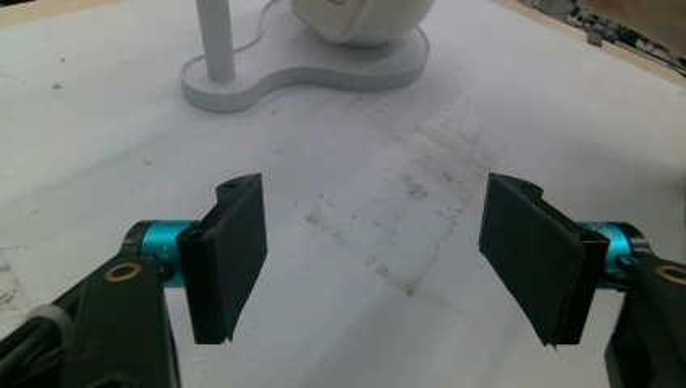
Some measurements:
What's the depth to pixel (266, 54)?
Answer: 0.296 m
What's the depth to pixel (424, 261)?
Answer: 0.206 m
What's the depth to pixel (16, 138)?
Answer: 0.212 m
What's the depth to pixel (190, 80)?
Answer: 0.256 m
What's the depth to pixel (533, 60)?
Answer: 0.415 m
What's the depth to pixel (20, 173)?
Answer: 0.197 m
